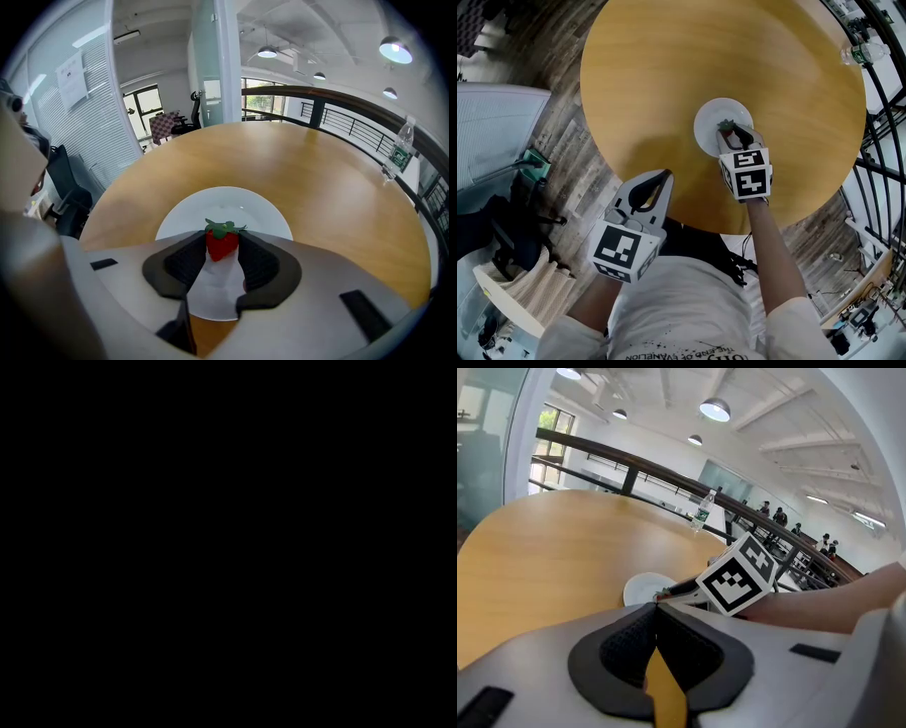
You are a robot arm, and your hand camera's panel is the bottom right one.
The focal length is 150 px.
> Quick one: depth of pixel (682,445)? [metres] Answer in JSON.
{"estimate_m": 4.95}
> what is distance of the plate near (642,589) to the camera
[metres] Answer in JSON.
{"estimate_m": 0.31}
> Nearer to camera: pixel (709,482), or pixel (761,408)? Answer in JSON.
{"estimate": "pixel (761,408)"}
> Tell me the distance from the viewpoint to pixel (647,455). [metres] Answer in JSON.
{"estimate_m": 5.01}
> Tell me the distance from the camera to pixel (644,620). [metres] Answer in JSON.
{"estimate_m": 0.09}
> What's the distance to pixel (550,477) from the camera position? [metres] Answer in JSON.
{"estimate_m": 3.93}
> How far away does pixel (747,428) sit from the point where this was shot? [metres] Answer in JSON.
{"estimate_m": 4.31}
> If you stretched a string from pixel (761,408) straight to the plate near (642,589), how long would it be? [metres] Answer in JSON.
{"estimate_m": 5.13}
